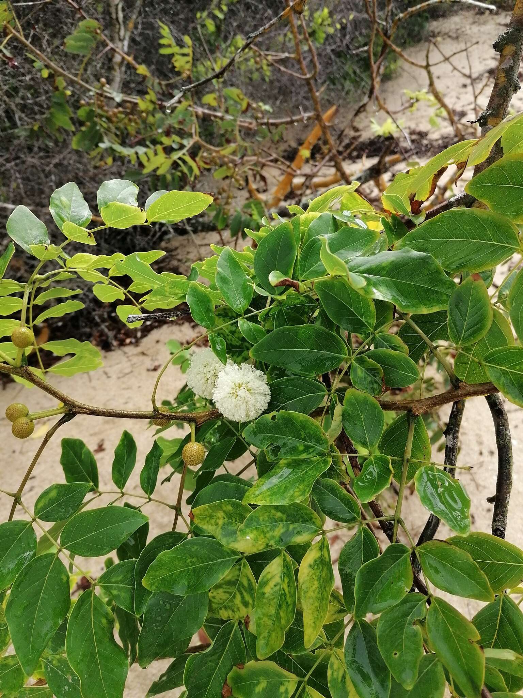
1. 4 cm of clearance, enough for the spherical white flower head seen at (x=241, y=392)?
yes
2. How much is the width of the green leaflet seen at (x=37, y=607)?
about 2.3 cm
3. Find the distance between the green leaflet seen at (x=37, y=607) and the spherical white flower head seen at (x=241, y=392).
about 11.4 cm
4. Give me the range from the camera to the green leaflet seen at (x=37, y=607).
about 20.4 cm
